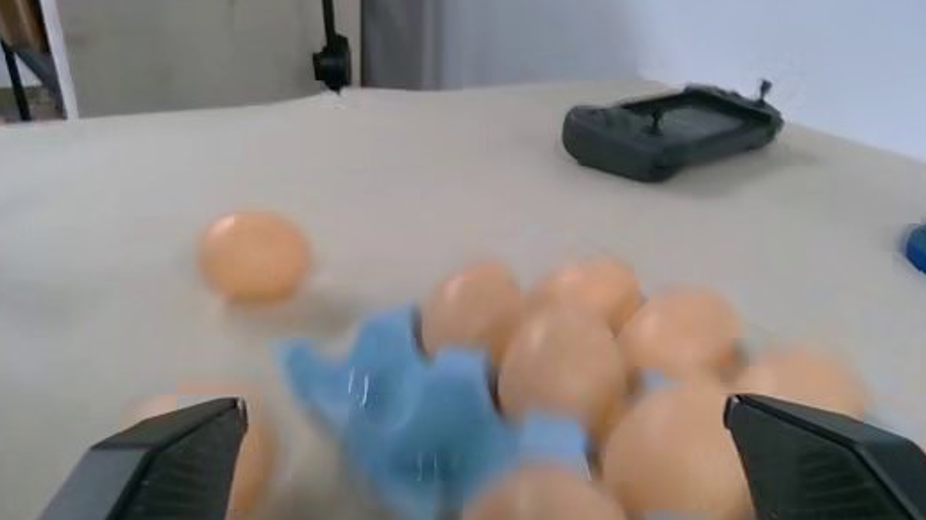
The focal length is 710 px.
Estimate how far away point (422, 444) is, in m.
0.226
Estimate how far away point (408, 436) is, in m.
0.227
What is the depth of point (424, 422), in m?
0.229
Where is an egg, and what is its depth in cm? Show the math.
Pixel: (254, 254)
Edge pixels: (199, 257), (310, 257)
Size in the image = 310 - 199 = 111 px
Real size ≈ 5.0 cm
Distance = focal length * real size / size in the image = 710 * 5.0 / 111 = 32.0 cm
